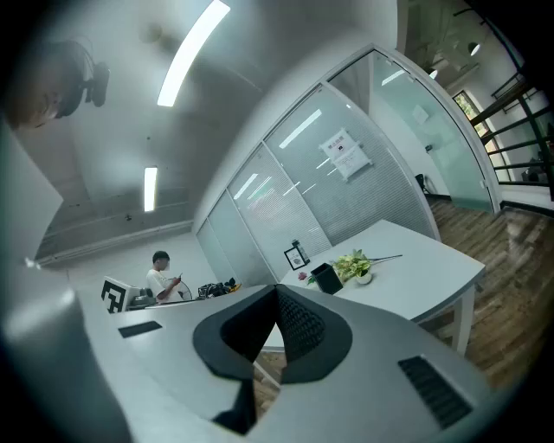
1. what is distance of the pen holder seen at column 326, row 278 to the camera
Its depth is about 51.3 cm.
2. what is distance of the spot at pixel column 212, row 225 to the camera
Its depth is about 290.5 cm.
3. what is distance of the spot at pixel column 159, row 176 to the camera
Its depth is about 241.2 cm.
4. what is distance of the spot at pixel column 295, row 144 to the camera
Its depth is about 149.4 cm.
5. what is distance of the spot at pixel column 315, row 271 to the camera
Its depth is about 58.0 cm.
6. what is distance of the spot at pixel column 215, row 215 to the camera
Its depth is about 274.3 cm.
